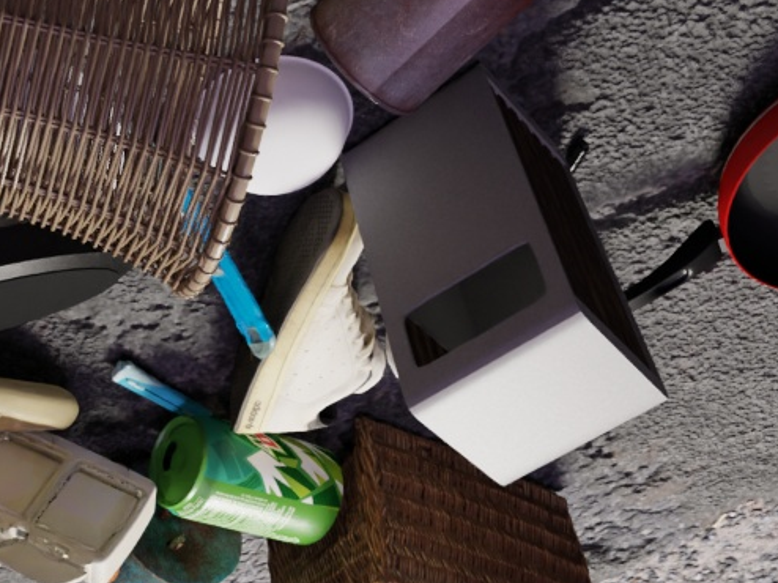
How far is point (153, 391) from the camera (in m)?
1.137
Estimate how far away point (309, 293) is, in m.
1.009
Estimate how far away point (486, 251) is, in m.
0.866
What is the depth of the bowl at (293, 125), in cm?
95.3
